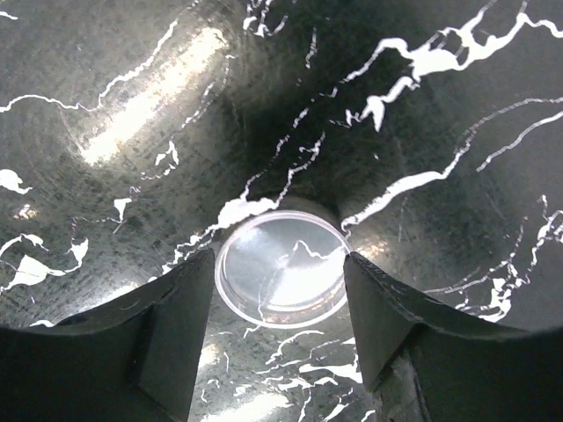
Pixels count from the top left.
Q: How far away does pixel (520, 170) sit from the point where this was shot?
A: 14.7 cm
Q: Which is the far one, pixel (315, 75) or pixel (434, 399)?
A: Pixel (315, 75)
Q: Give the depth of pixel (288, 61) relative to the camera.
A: 12.5 cm
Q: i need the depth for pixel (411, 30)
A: 12.1 cm
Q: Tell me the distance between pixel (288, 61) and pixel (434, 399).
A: 11.3 cm
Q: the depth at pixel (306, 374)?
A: 20.5 cm
